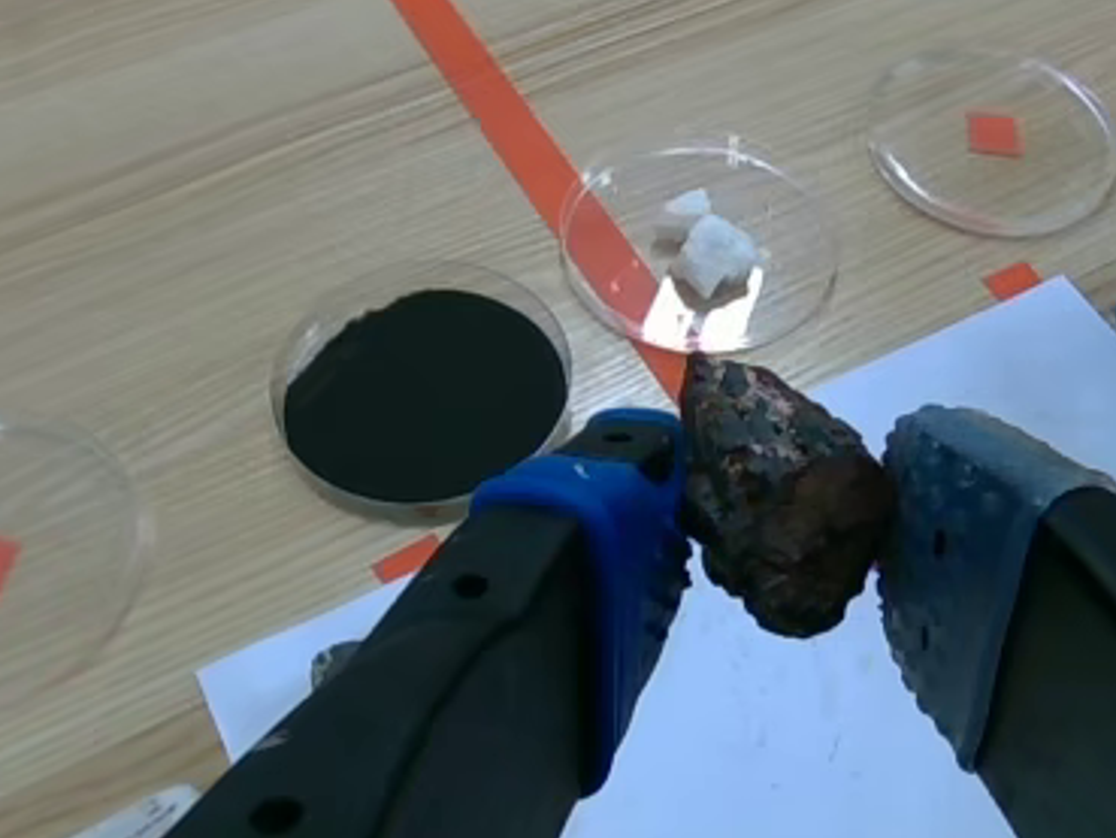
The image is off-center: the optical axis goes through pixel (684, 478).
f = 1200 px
how far is the dark rock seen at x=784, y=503 from the camera along each axis (x right, y down, z forward)? give three numbers in mm.
Answer:
(11, 3, 135)
